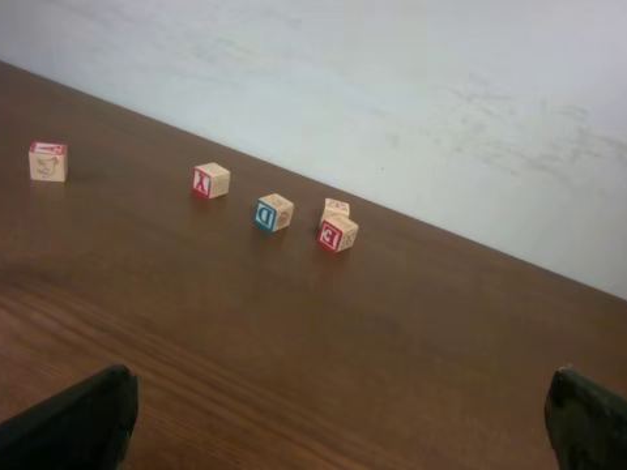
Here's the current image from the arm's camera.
> Say whether the surface at (15, 439) sits closer to the lens than the surface at (426, 133) does. Reply YES or NO.
YES.
> Please identify which of the surface at (470, 337) and the surface at (73, 316) is nearest the camera.
The surface at (73, 316).
> What's the depth to the surface at (200, 75), in millimeters? No need to be exact.
~641 mm.
> Would you say the surface at (468, 124) sits under 300 mm away from the camera? Reply YES or NO.
NO.
> Along the viewing direction, how far away is the surface at (103, 179), in millimeters? No need to be exact.
~489 mm.
